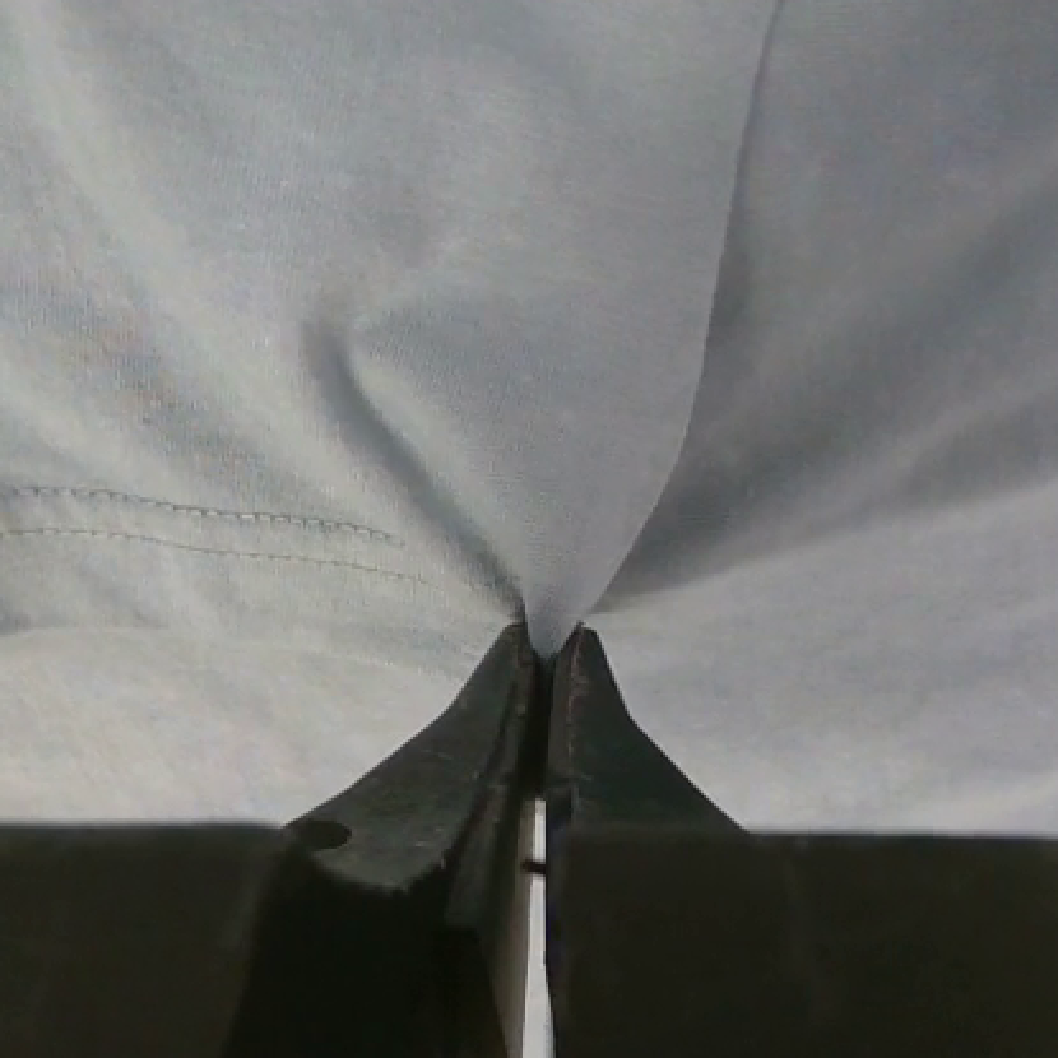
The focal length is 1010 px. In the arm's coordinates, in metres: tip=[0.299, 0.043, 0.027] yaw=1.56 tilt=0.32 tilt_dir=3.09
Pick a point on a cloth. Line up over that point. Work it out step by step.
Cloth: at (852, 314)
Going straight down, the gripper lands at: (553, 597)
Error right in the picture ≈ 0.043 m
Error up in the picture ≈ 0.045 m
Picture right, in the arm's axes = (cos(yaw), sin(yaw)) = (cos(1.56), sin(1.56)) = (0.011, 1.000)
Picture up, in the arm's axes = (-sin(yaw), cos(yaw)) = (-1.000, 0.011)
Move = error right × picture right + error up × picture up = 0.043 × (0.011, 1.000) + 0.045 × (-1.000, 0.011) = (-0.045, 0.043) m
New position = tip + move = (0.299, 0.043) + (-0.045, 0.043) = (0.254, 0.086) m
Distance to move = √((-0.045)² + 0.043²) = 0.062 m
Already lined up (within 0.02 m)? 0.062 ≥ 0.02, so no
